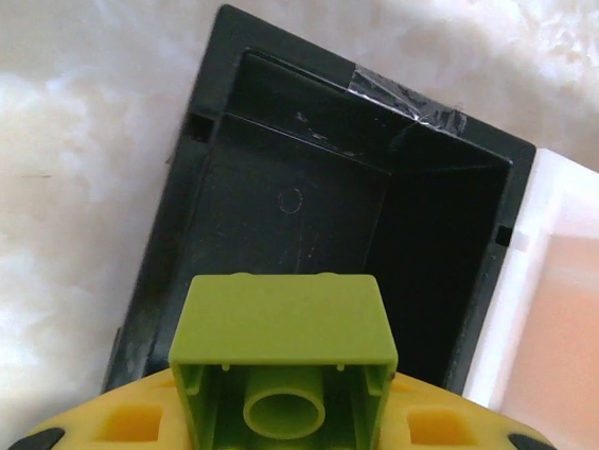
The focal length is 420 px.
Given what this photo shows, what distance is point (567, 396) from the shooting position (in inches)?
8.47

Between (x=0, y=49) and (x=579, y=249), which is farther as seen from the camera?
(x=579, y=249)

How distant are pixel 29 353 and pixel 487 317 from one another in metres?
0.185

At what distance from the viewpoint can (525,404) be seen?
0.767 feet

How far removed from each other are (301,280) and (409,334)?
0.363ft

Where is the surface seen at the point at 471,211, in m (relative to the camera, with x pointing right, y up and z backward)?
(0.064, 0.005, -0.159)

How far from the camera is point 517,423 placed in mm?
65

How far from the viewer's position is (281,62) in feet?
0.389

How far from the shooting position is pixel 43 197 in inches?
6.64

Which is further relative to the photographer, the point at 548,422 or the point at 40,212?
the point at 548,422

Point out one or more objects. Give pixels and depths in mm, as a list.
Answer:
- black bin (300, 221): 205 mm
- lime green brick (284, 339): 62 mm

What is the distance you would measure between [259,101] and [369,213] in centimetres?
8.7

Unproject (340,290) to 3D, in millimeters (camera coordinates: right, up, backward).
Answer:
(7, -11, -72)

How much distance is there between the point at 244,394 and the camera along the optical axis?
74mm

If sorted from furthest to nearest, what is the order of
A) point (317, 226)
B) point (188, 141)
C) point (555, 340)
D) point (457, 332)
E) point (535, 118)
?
point (535, 118) → point (555, 340) → point (317, 226) → point (457, 332) → point (188, 141)

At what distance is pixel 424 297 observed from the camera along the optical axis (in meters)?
0.168

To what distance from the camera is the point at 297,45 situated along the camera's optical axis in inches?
4.70

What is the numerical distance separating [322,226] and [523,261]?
0.090 meters
